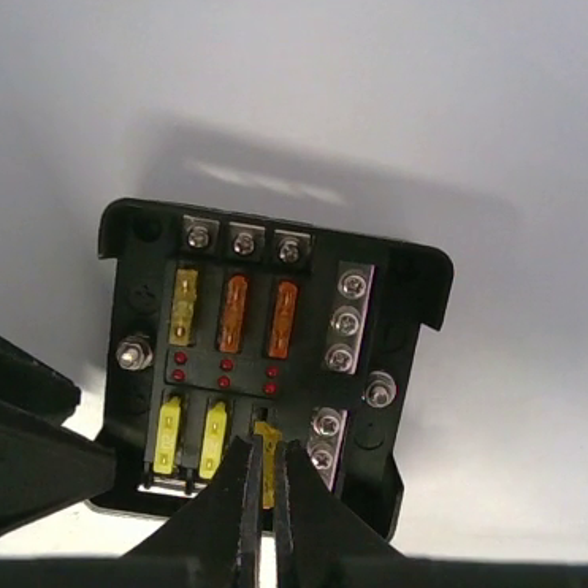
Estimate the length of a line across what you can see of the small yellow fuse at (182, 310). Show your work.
Real size: about 1.9 cm
Opposite edges: (178, 344), (187, 270)
Size in pixels = sqrt((187 - 178)^2 + (344 - 270)^2) = 75 px
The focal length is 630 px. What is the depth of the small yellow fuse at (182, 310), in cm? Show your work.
Depth = focal length * real size / size in pixels = 630 * 1.9 / 75 = 16.0 cm
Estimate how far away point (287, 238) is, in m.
0.152
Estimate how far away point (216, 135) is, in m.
0.171
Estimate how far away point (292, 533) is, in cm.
8.8
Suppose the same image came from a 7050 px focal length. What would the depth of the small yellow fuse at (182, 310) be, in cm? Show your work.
Depth = focal length * real size / size in pixels = 7050 * 1.9 / 75 = 178.6 cm
